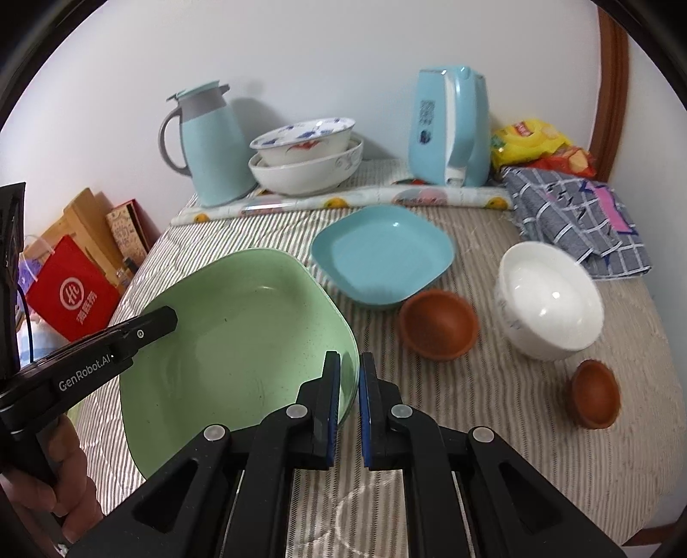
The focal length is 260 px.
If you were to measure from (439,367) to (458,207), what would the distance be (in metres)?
0.25

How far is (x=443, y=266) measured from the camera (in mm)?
262

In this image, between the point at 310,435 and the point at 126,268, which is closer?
the point at 310,435

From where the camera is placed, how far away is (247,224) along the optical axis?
1.286ft

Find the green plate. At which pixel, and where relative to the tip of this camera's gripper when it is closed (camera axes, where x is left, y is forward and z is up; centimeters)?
[241, 339], offset (7.1, 3.0, 0.6)

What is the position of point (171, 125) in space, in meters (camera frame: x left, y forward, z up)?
(0.414, 0.421, 0.392)

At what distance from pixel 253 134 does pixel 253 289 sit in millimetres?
462

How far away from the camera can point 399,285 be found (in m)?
0.28

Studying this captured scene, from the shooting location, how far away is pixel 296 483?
6.61 inches

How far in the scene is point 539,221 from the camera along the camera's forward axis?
269 mm

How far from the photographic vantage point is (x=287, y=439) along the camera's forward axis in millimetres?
65

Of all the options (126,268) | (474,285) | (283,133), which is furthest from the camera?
(126,268)

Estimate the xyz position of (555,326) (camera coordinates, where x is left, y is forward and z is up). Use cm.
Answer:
(-21.3, 20.9, -3.4)

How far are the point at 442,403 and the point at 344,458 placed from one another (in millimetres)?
92

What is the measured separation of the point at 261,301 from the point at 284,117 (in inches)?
17.87

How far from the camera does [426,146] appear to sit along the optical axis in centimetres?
35.2

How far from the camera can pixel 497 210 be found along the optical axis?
351 mm

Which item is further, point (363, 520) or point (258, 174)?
point (258, 174)
